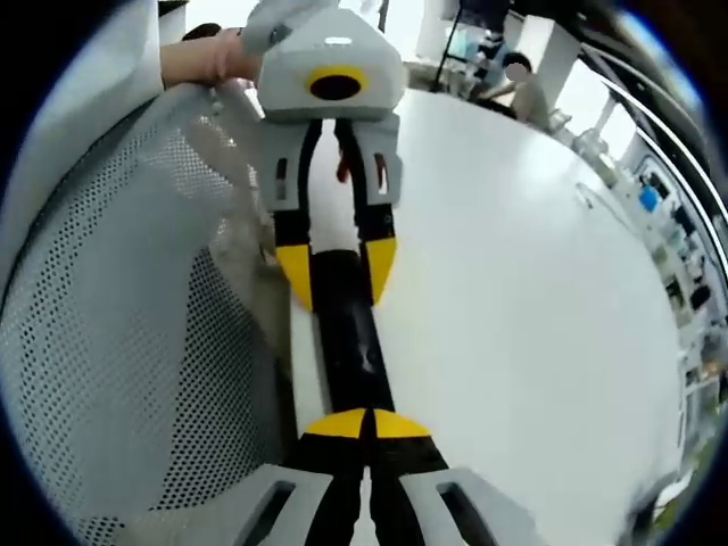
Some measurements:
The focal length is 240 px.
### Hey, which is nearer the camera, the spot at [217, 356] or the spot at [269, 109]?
the spot at [269, 109]

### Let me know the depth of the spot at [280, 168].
4.7 inches

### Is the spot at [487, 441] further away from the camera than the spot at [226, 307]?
no

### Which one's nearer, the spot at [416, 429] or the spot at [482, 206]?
the spot at [416, 429]

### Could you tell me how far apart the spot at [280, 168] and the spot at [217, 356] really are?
5.5 inches

